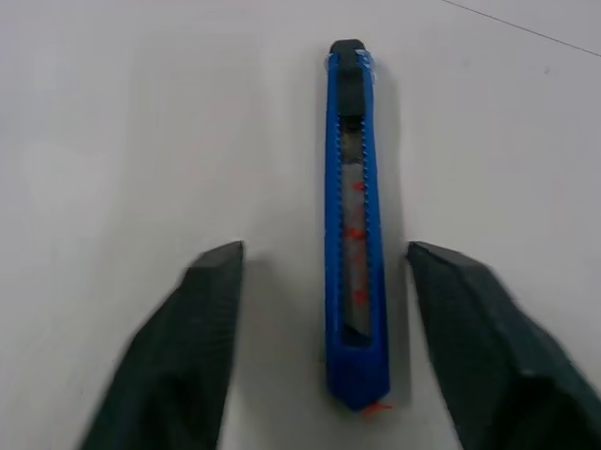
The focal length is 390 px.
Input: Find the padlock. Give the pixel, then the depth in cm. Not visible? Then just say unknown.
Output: unknown
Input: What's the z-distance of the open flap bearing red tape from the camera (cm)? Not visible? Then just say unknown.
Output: unknown
Input: Camera-to-cutter range (cm)? Not visible? Then just say unknown.
Output: 10.0
